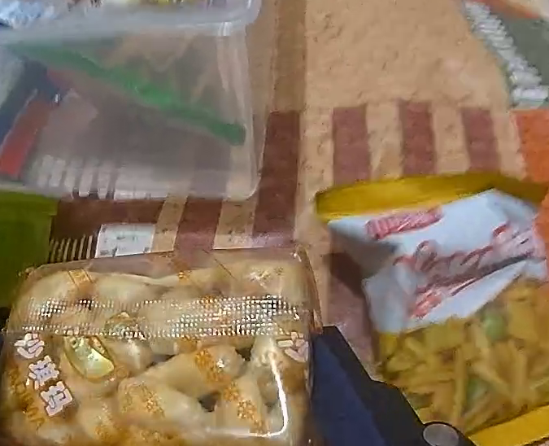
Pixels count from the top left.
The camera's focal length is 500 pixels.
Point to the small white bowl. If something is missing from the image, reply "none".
none
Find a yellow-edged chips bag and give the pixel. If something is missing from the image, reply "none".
(459,299)
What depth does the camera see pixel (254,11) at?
4.1 inches
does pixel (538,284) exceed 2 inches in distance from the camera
yep
